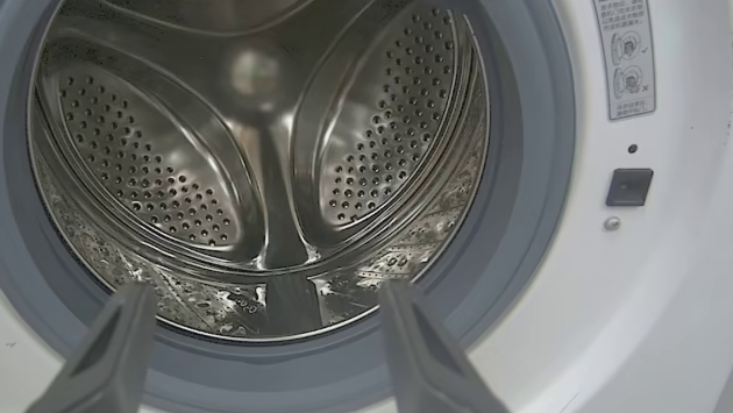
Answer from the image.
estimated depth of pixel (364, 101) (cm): 77.9
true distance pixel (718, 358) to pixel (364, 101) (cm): 50.8
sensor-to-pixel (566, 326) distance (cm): 38.8
